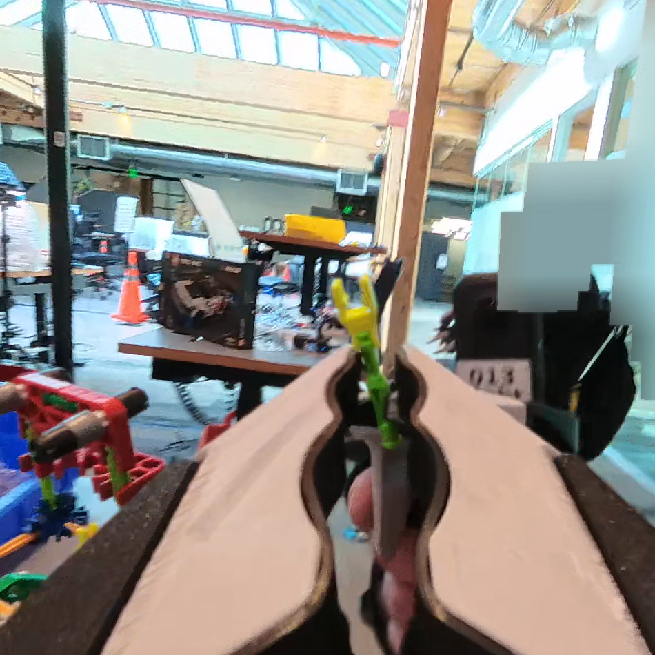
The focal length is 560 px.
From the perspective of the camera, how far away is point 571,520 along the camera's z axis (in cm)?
7.5

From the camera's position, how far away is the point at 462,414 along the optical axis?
0.102m

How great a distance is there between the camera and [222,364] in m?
1.623

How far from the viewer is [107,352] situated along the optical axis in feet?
15.125

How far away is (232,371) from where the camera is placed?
5.537ft

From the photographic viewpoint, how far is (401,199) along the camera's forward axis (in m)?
4.090

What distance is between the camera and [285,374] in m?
1.618
